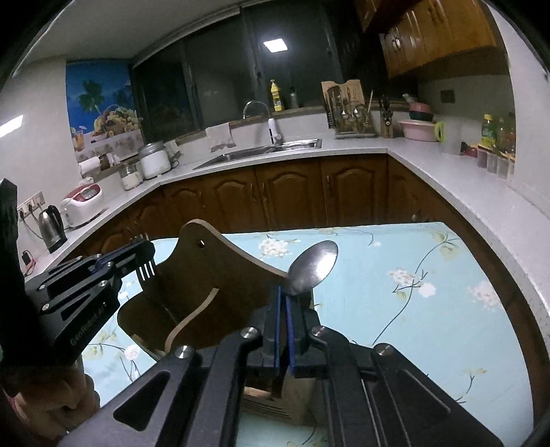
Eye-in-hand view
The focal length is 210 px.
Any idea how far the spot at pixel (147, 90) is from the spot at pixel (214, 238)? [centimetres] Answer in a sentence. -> My estimate is 253.5 cm.
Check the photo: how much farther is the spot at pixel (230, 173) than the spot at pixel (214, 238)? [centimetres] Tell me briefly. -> 103.4 cm more distance.
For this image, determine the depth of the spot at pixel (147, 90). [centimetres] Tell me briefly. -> Maybe 154.8 cm.
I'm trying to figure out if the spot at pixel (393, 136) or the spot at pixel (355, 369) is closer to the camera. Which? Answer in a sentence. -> Pretty sure it's the spot at pixel (355, 369).
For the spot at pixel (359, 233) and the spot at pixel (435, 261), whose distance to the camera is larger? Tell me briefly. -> Farther: the spot at pixel (359, 233)
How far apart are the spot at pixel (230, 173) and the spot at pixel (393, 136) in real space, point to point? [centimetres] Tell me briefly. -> Looks like 111.4 cm.
